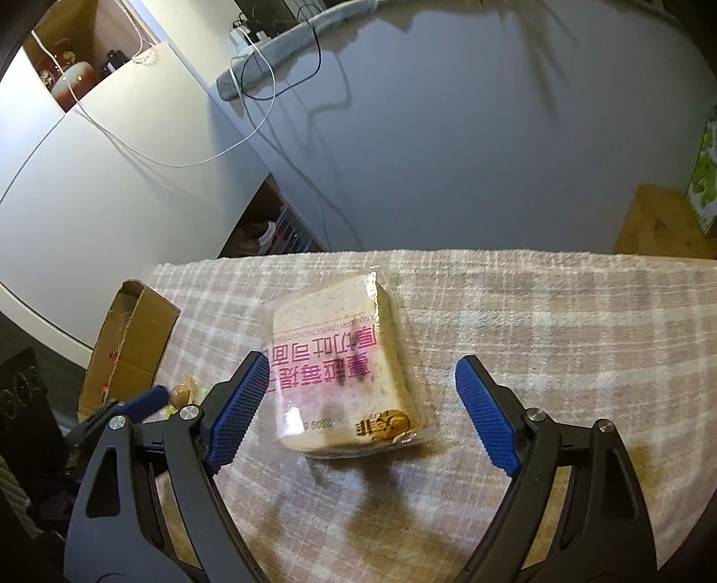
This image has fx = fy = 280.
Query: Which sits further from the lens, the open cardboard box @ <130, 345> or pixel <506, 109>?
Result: Pixel <506, 109>.
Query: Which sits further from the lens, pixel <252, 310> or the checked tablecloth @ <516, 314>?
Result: Pixel <252, 310>.
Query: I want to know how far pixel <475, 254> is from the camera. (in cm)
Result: Around 18.3 cm.
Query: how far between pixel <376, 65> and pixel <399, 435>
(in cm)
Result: Around 54.6 cm.
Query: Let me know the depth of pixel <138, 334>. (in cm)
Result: Around 25.5 cm.
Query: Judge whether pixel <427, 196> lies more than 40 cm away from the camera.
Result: Yes.
